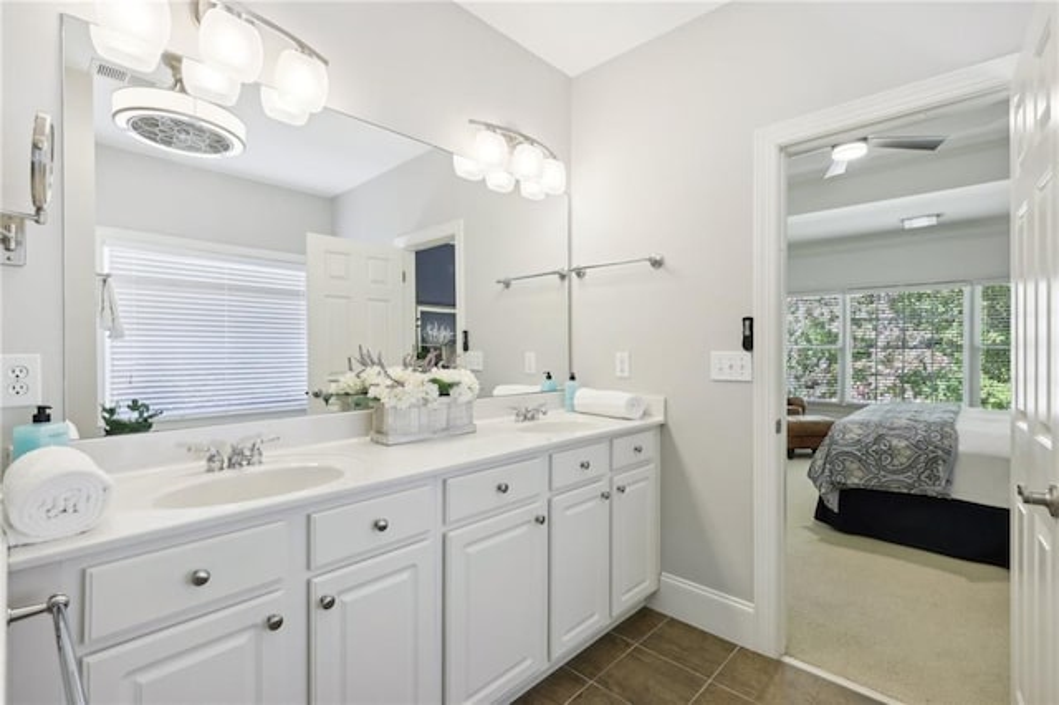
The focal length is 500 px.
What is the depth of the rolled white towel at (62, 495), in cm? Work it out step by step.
Edges: (0, 495), (111, 495)
Physical span ≈ 19.6 cm
Span in pixels = 111 - 0 = 111 px
Depth = focal length * physical span / span in pixels = 500 * 19.6 / 111 = 88.3 cm
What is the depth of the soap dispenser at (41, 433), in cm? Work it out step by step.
Edges: (11, 446), (69, 427)
Physical span ≈ 14.0 cm
Span in pixels = sqrt((69 - 11)^2 + (446 - 427)^2) = 61 px
Depth = focal length * physical span / span in pixels = 500 * 14.0 / 61 = 114.8 cm
